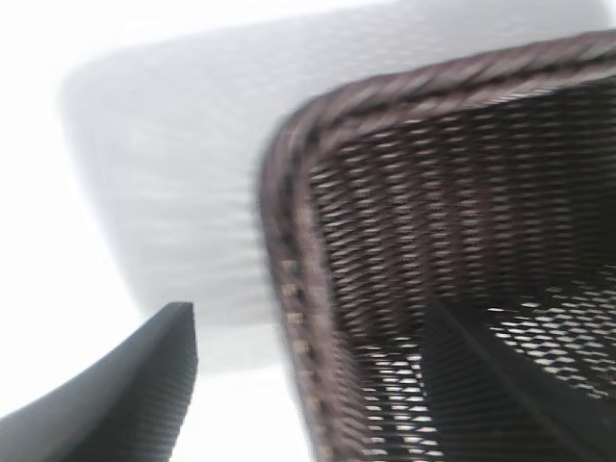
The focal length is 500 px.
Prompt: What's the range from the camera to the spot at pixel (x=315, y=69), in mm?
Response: Around 266mm

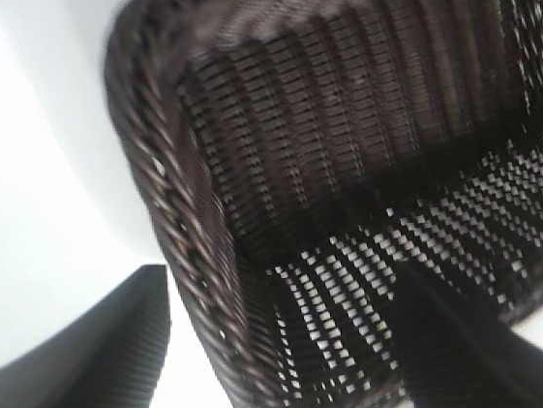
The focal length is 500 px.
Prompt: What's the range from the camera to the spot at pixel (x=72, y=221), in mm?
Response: Around 260mm

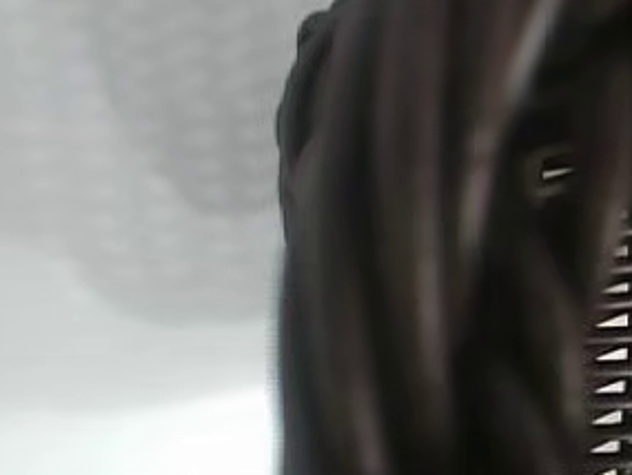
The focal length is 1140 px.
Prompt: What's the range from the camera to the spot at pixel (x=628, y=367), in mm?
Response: Around 191mm

